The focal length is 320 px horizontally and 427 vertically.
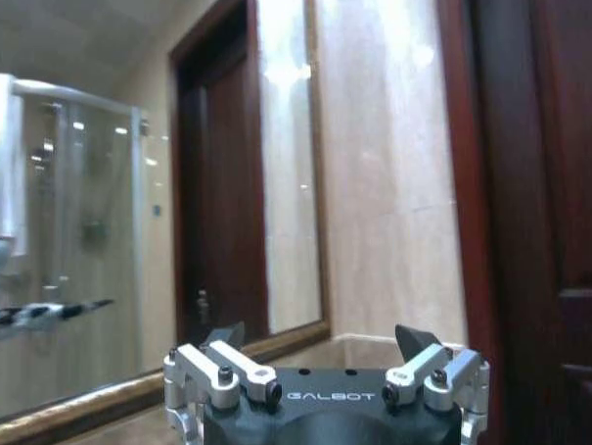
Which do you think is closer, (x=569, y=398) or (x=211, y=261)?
(x=569, y=398)

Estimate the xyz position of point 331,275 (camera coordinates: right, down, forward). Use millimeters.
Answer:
(117, 133, 1059)

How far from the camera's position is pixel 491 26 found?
0.88 meters

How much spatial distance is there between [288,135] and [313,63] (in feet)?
0.82

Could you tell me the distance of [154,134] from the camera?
184.7cm

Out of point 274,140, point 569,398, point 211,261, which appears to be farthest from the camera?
point 211,261

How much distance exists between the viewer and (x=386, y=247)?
954 mm

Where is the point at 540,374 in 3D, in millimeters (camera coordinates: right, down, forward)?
(616, 288, 776)

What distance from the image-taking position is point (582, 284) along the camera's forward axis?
0.73 metres

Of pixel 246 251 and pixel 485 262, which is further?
pixel 246 251

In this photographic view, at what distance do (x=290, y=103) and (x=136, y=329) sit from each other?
4.471 feet

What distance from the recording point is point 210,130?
64.07 inches

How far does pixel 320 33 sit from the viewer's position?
1.15m

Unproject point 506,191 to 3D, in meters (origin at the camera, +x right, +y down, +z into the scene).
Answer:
(0.567, -0.063, 0.839)

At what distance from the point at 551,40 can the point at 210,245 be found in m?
1.37

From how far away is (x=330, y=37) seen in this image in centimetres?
113.3

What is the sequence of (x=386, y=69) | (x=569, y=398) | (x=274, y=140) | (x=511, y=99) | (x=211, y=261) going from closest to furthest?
(x=569, y=398) < (x=511, y=99) < (x=386, y=69) < (x=274, y=140) < (x=211, y=261)

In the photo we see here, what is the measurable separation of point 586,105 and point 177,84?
1753 mm

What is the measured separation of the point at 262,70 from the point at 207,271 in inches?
29.31

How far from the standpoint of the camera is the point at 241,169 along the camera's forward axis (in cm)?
145.9

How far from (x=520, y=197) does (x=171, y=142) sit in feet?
5.18

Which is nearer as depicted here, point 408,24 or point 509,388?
point 509,388

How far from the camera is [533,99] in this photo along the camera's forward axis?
2.656ft
